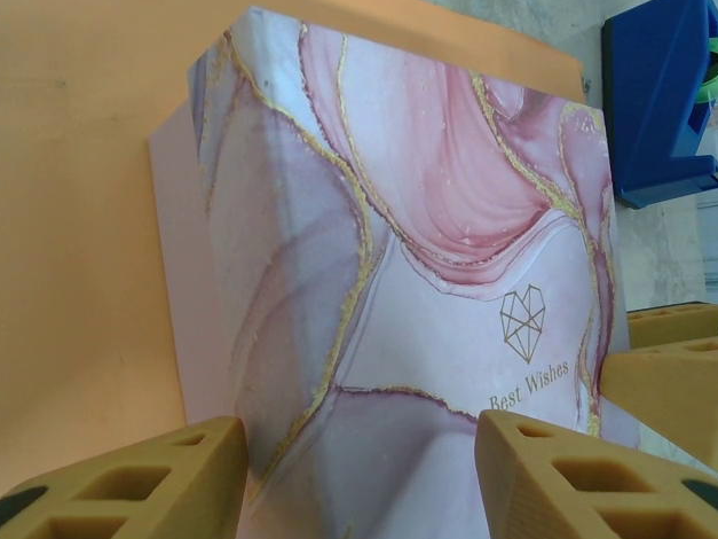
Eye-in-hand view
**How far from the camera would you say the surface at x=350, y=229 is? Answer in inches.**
3.3

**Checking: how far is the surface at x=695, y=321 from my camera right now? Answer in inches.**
7.4

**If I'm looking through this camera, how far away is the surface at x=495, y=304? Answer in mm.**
116

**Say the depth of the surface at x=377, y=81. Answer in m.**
0.091

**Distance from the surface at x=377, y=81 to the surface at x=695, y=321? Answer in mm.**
180

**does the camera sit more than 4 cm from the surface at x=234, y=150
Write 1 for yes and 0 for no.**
1

